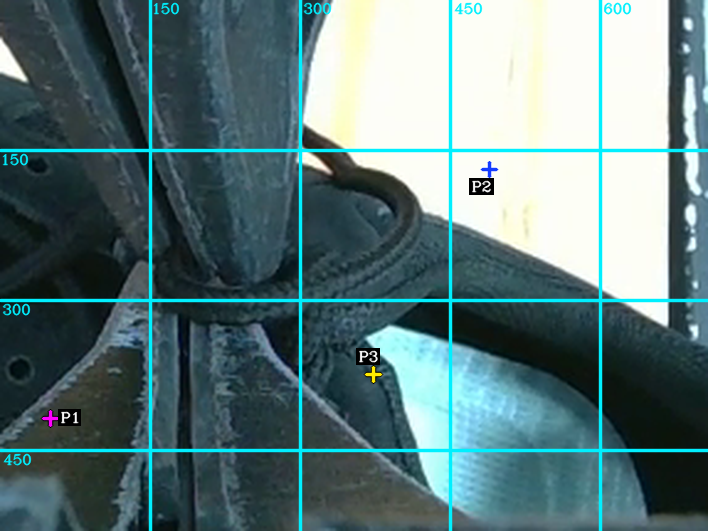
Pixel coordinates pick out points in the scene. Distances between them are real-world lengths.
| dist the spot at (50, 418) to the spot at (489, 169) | 24.3 cm. |
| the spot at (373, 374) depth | 15.5 cm. |
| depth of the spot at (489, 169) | 32.1 cm. |
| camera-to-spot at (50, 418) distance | 9.1 cm. |
